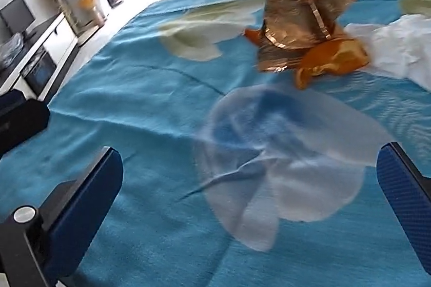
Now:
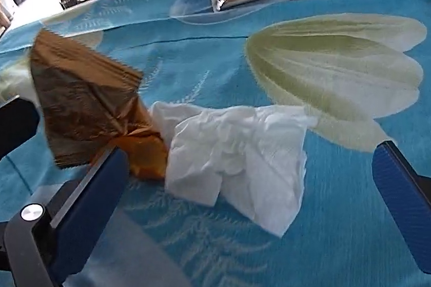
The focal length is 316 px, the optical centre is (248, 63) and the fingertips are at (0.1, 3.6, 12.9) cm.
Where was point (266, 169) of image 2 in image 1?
out of view
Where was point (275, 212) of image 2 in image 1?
out of view
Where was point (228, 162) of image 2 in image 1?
[411, 52]
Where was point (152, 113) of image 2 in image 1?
[347, 30]
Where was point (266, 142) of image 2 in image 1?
out of view
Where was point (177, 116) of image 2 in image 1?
[368, 30]
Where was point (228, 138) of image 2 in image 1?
[411, 36]
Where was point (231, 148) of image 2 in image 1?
[413, 43]
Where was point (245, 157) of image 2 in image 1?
[423, 48]
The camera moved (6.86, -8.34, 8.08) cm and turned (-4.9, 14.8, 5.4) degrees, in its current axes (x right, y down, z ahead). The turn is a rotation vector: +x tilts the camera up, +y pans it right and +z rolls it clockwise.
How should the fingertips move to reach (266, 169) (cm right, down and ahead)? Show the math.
Same point in image 1: out of view, so can't triangulate
Estimated depth ≈ 12.8 cm
Right of the camera ≈ 0.8 cm
Down from the camera ≈ 4.5 cm
From the fingertips = (right, down, depth) − fingertips = (0.8, 4.5, 12.8) − (0.1, 3.6, 12.9) = (0.7, 0.9, -0.1) cm
Would closing now pinch that exact spot? yes
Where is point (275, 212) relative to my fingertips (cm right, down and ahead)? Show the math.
Same point in image 1: out of view, so can't triangulate
Estimated depth ≈ 13.0 cm
Right of the camera ≈ 1.2 cm
Down from the camera ≈ 6.7 cm
From the fingertips = (right, down, depth) − fingertips = (1.2, 6.7, 13.0) − (0.1, 3.6, 12.9) = (1.1, 3.1, 0.1) cm
Would closing now pinch that exact spot? no
